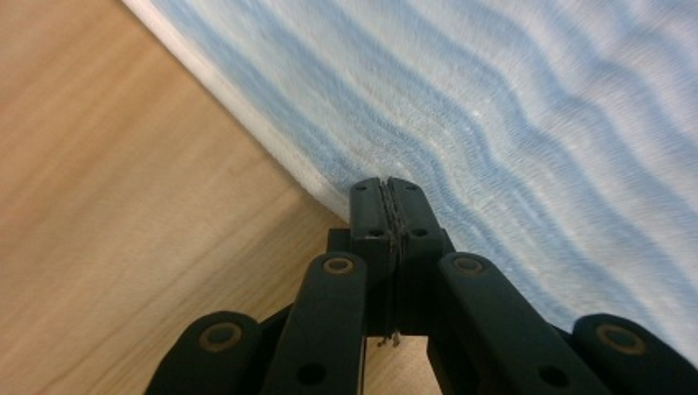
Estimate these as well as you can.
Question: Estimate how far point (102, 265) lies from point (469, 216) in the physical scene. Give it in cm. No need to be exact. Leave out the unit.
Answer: 12

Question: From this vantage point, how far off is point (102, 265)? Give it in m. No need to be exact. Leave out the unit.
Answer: 0.12

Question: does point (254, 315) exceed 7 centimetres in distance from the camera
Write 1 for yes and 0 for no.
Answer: 1

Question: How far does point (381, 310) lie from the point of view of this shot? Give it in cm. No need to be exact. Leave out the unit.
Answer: 8

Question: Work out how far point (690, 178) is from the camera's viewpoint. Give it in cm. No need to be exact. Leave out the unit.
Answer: 13

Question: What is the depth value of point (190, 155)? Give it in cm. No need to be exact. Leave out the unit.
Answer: 13

